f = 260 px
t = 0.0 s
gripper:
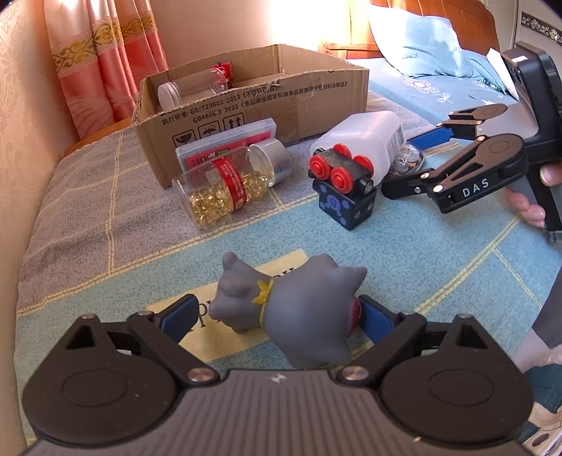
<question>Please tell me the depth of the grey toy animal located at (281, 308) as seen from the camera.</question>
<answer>11.4 cm</answer>
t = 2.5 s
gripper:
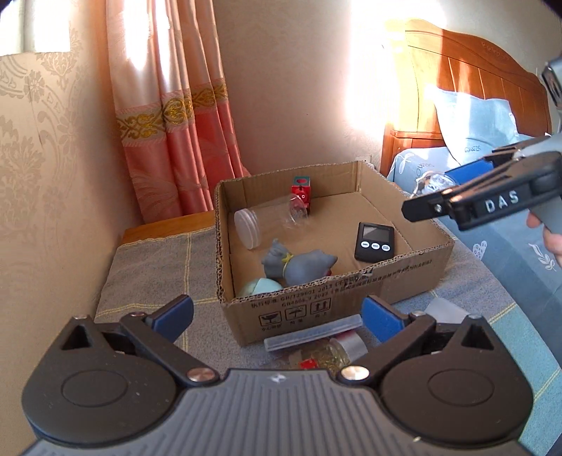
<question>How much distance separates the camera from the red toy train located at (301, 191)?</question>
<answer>38.0 cm</answer>
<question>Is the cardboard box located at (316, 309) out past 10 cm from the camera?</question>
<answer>yep</answer>
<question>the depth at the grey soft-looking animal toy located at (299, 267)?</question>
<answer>26.6 cm</answer>
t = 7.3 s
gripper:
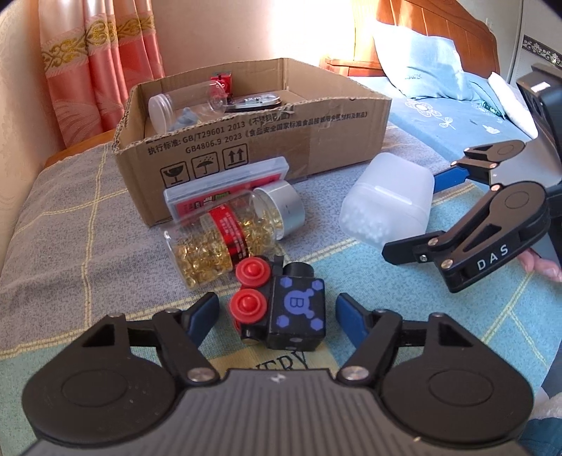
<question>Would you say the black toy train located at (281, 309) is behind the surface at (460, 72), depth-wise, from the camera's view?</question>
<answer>nope</answer>
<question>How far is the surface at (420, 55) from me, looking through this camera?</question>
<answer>83.9 cm</answer>
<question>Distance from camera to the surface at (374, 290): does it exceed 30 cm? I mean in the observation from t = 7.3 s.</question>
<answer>nope</answer>
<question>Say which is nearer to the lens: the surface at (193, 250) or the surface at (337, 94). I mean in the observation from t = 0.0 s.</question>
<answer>the surface at (193, 250)</answer>
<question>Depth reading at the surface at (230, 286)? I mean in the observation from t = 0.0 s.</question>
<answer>11.9 cm</answer>
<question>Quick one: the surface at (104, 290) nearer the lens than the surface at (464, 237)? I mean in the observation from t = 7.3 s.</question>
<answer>nope</answer>
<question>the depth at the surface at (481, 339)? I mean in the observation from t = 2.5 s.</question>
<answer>6.7 cm</answer>
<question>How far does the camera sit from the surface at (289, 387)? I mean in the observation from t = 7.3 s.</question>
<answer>5.6 cm</answer>
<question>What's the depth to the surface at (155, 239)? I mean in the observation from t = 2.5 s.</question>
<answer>40.2 cm</answer>
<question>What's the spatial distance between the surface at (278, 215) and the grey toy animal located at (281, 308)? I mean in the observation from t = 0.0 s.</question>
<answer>10.5 cm</answer>
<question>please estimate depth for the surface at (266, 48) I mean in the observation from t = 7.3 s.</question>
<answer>91.0 cm</answer>
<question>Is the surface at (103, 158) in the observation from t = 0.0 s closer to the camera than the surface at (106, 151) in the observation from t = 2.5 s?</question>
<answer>yep</answer>
